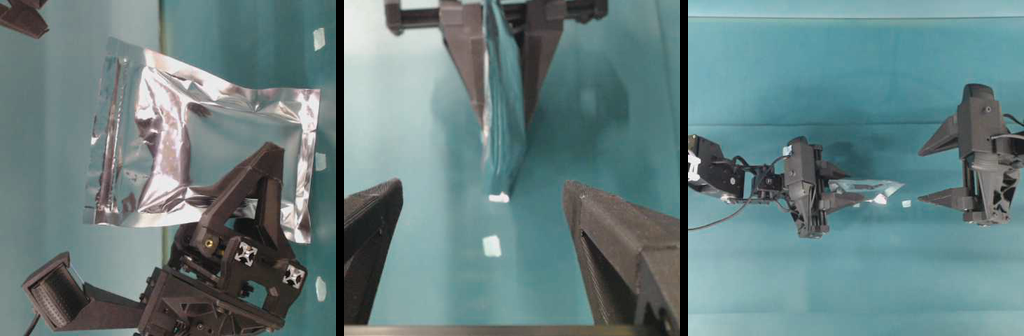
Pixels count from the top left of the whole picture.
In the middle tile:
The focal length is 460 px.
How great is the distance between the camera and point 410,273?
1.161 ft

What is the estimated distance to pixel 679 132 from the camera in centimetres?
39.9

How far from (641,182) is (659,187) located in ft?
0.049

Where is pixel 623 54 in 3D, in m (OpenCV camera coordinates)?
(0.097, -0.099, 0.413)

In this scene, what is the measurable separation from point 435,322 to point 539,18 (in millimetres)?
232

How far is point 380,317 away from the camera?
13.55 inches

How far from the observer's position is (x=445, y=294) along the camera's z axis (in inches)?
13.85

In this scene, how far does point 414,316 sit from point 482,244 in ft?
0.245

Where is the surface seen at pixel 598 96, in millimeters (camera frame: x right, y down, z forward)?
(74, -61, 402)

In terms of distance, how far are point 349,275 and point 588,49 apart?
337 millimetres

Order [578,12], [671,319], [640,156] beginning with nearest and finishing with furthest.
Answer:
1. [671,319]
2. [578,12]
3. [640,156]

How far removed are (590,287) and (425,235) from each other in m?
0.246

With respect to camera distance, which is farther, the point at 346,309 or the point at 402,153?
the point at 402,153

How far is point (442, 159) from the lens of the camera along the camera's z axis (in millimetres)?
378

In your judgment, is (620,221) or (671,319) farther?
(620,221)

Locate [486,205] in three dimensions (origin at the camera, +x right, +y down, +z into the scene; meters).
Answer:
(-0.021, 0.030, 0.371)

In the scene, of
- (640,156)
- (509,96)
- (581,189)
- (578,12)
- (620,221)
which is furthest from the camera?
(640,156)

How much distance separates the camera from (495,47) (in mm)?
257

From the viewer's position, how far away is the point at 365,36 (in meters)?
0.399

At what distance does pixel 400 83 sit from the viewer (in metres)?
0.391

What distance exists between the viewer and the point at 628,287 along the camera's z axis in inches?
4.82

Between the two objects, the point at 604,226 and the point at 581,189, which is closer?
the point at 604,226

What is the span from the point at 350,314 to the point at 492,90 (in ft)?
0.495
